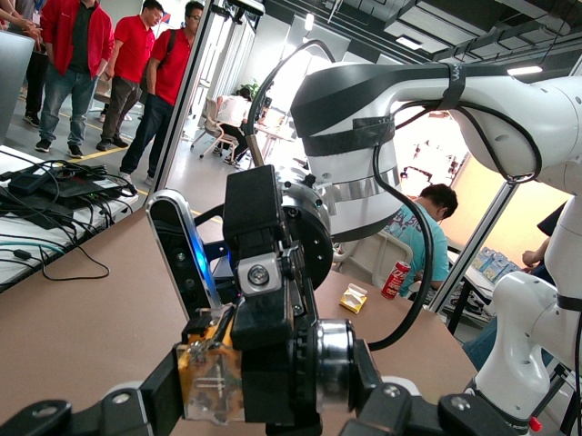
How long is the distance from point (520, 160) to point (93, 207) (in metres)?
1.029

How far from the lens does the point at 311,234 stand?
10.80 inches

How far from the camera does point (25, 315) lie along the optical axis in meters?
0.622

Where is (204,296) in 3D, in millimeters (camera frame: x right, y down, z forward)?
(-58, 48, 227)

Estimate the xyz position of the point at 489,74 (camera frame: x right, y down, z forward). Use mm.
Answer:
(212, -159, 378)

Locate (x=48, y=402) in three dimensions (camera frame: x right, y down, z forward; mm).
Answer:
(-75, 55, 106)

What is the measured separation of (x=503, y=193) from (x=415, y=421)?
1467mm

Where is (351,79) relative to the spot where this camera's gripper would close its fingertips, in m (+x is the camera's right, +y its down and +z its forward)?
(0.067, -0.202, 0.181)

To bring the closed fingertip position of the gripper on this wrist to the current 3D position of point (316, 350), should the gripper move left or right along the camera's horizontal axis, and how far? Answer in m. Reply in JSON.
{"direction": "right", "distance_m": 0.018}

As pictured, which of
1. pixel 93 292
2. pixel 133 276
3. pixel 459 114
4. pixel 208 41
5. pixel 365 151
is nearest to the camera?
pixel 365 151

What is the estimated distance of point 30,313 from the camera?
630 mm

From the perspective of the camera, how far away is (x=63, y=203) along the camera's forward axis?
93.1cm

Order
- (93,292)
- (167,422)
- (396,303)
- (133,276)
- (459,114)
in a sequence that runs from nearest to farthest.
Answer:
(167,422)
(459,114)
(93,292)
(133,276)
(396,303)

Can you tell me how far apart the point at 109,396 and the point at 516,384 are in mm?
817

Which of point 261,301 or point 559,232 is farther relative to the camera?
point 559,232

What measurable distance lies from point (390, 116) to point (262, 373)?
0.295 metres

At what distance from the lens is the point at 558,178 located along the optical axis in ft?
1.458

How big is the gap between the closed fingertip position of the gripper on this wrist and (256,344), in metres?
0.043

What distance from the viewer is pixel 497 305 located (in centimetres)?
79.4

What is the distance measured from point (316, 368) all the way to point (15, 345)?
0.647 m

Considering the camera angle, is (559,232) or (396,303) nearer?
(559,232)

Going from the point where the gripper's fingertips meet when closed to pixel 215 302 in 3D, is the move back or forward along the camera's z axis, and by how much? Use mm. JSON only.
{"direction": "forward", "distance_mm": 66}

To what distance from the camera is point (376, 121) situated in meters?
0.345

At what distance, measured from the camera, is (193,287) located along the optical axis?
225 mm

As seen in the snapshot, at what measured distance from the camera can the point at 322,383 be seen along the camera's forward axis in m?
0.125

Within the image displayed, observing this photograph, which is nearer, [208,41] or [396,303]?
[208,41]

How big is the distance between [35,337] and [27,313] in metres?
0.065
